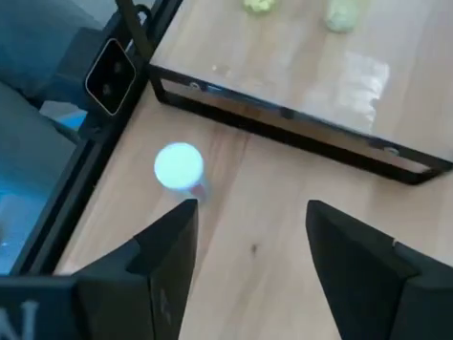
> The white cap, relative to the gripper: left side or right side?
left
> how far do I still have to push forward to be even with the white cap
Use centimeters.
6.2
